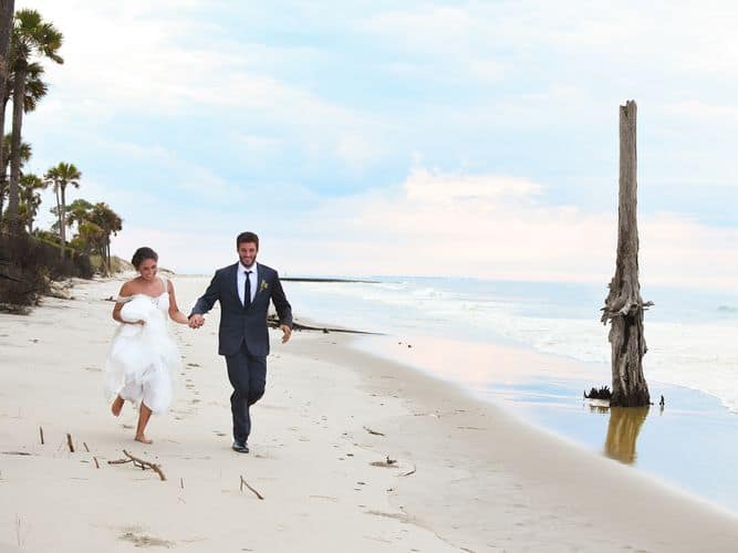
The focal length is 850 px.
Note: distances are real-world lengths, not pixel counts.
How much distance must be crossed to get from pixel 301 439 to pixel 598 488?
106 inches

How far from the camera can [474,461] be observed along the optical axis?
796 centimetres

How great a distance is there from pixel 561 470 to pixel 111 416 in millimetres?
4234

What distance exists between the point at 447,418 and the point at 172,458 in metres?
4.88

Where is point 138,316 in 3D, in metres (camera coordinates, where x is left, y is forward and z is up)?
(1.84, 6.72, -0.32)

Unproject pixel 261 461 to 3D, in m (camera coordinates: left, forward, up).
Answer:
(0.85, 6.71, -1.47)

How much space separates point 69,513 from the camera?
15.1 ft

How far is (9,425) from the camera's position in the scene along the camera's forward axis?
6759mm

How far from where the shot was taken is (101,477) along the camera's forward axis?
546 cm

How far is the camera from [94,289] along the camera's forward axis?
38.6m

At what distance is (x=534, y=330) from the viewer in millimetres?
31074

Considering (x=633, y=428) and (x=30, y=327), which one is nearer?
(x=633, y=428)

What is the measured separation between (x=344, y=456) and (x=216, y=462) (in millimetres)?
1400

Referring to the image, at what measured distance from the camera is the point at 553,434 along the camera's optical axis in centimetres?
1009

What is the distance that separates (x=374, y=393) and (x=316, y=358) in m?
4.50

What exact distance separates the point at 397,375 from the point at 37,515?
10.9 m

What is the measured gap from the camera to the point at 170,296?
22.7ft

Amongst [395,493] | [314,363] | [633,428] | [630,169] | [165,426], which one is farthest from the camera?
[314,363]

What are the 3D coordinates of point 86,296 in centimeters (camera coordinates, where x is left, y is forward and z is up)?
(1003, 2991, -73)

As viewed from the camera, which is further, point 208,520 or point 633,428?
point 633,428

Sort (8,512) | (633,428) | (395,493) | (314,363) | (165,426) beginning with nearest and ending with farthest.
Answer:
(8,512) → (395,493) → (165,426) → (633,428) → (314,363)

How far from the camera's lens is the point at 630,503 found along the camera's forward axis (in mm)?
6818

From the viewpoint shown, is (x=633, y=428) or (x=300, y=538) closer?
(x=300, y=538)
